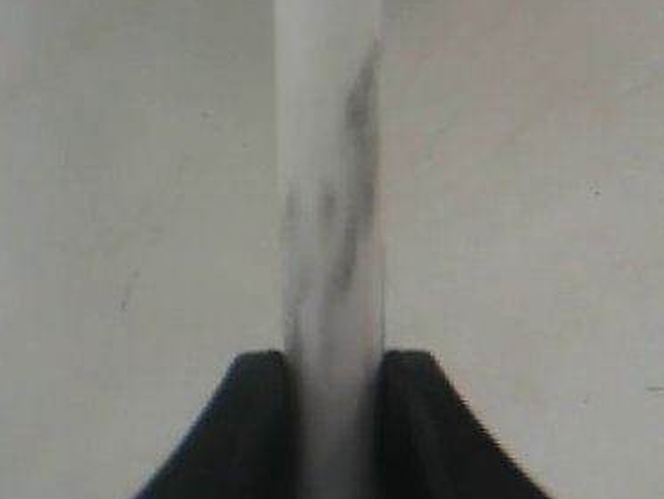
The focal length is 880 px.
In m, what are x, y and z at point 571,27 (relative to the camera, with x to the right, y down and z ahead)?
(0.057, -0.052, 0.206)

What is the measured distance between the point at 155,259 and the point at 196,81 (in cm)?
5.4

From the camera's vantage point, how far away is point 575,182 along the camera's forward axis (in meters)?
0.215

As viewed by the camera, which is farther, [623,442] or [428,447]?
[623,442]

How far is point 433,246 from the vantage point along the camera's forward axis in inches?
9.06

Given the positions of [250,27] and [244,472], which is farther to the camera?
[250,27]

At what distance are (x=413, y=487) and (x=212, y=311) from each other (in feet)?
0.559

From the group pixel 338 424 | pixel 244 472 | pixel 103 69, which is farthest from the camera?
pixel 103 69

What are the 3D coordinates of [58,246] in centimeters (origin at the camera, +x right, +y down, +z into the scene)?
(-8.3, -0.1, 26.8)

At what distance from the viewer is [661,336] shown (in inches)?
8.57

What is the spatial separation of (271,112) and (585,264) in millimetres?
90

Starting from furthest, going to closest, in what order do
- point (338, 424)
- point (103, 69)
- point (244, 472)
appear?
point (103, 69), point (338, 424), point (244, 472)

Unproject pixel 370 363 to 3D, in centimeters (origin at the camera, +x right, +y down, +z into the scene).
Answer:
(0.5, 1.4, 10.9)

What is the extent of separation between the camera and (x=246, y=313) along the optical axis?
25.3cm

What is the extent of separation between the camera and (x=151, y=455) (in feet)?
0.904

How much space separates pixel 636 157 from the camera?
20.9 centimetres

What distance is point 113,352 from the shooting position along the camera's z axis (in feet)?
0.888

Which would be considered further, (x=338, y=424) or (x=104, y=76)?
(x=104, y=76)

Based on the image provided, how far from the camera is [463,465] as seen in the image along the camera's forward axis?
0.088 m

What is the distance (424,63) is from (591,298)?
0.071 metres

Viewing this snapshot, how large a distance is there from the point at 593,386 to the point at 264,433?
0.496 ft

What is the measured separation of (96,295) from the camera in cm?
26.8

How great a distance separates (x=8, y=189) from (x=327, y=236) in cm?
19.1
